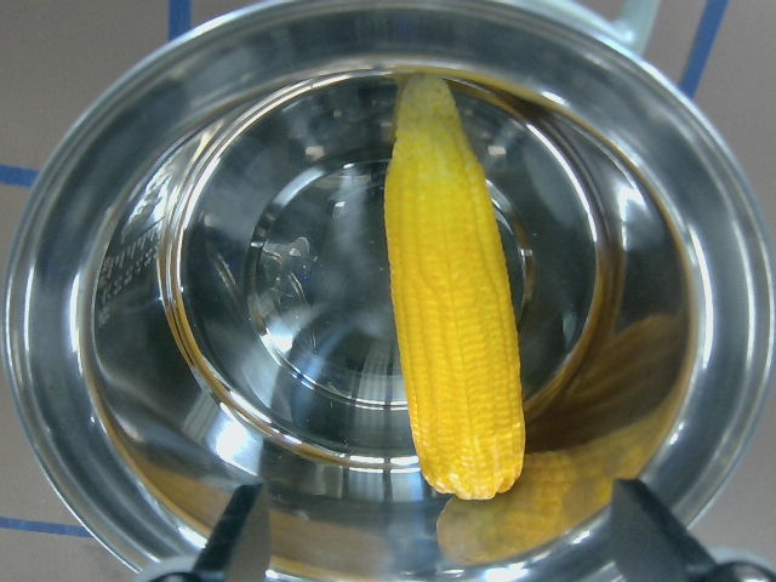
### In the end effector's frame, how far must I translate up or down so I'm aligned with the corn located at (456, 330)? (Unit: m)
The gripper's vertical error to the corn located at (456, 330), expressed in its own frame, is 0.037 m up.

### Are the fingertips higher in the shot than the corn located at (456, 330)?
No.

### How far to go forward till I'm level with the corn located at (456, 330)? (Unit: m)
0.062 m from the fingertips.

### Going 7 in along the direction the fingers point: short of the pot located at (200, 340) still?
No

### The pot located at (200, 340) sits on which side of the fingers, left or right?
Confirmed: left.

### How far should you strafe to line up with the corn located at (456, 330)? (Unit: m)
0.013 m right to line up with the corn located at (456, 330).

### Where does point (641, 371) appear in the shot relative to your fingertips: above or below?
In the shot, point (641, 371) is above the fingertips.

